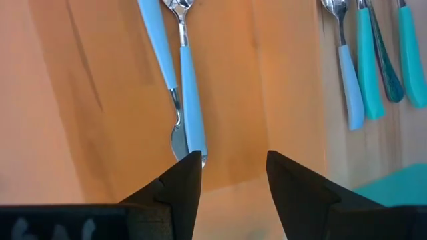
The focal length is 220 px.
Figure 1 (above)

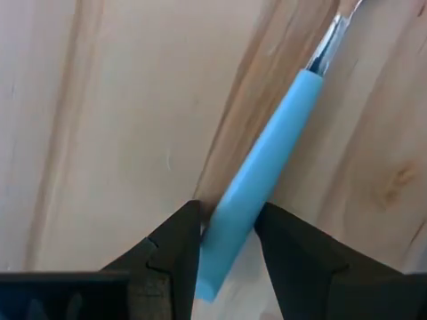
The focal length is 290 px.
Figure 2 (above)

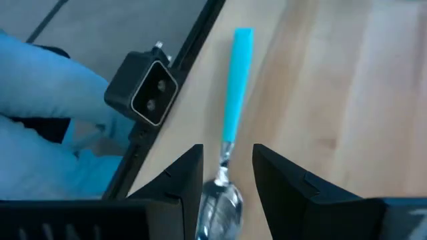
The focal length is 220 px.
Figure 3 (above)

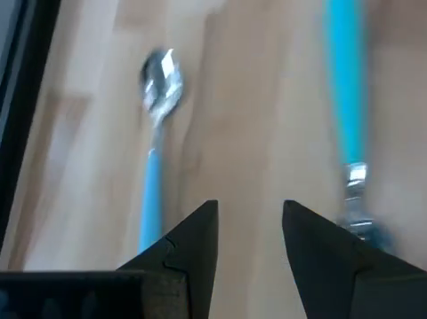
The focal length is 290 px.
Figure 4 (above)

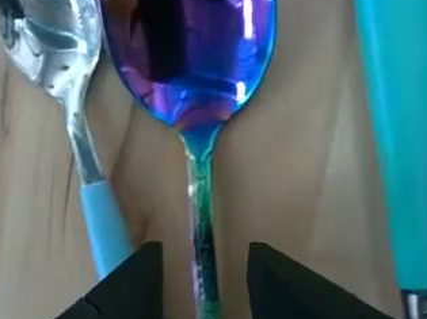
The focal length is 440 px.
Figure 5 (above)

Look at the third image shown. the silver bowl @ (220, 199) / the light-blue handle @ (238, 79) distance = 10.1 centimeters
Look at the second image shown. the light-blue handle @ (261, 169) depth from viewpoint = 9.3 centimeters
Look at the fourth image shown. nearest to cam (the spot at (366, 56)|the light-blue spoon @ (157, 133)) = The spot at (366, 56)
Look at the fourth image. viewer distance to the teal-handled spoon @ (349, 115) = 16.7 centimeters
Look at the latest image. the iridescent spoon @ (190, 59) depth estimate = 11.0 centimeters
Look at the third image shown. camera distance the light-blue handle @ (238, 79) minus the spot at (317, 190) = 12.8 centimeters
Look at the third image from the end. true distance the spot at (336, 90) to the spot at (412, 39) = 8.0 centimeters
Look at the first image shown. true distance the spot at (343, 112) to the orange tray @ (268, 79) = 9.5 centimeters
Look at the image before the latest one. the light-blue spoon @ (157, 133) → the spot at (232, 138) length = 5.4 centimeters
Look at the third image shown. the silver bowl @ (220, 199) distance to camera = 15.7 centimeters
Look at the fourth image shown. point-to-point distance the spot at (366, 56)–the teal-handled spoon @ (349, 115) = 4.0 centimeters
